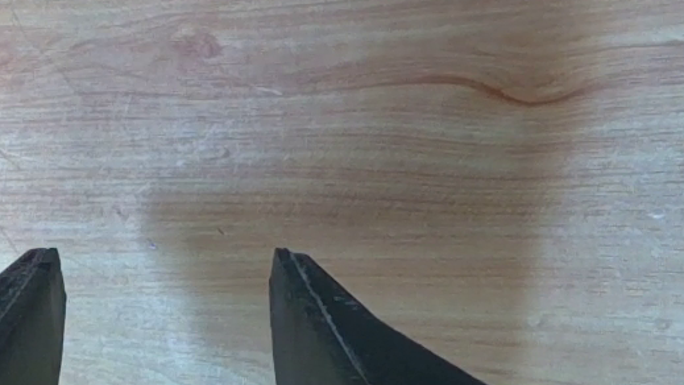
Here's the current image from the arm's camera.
Along the viewing direction, how far away is point 103,261?
Options: 7.9 cm | 37.2 cm | 17.1 cm
17.1 cm
I'm wondering how far point 37,145 is from point 381,379.
Options: 2.8 cm | 5.5 cm | 10.7 cm | 20.9 cm
10.7 cm
Work out which of point 658,38 and point 381,379 is closer to the camera.
Options: point 658,38 | point 381,379
point 381,379
What's the camera depth reading for point 514,150?
Options: 26.5 cm | 8.9 cm | 15.4 cm
15.4 cm
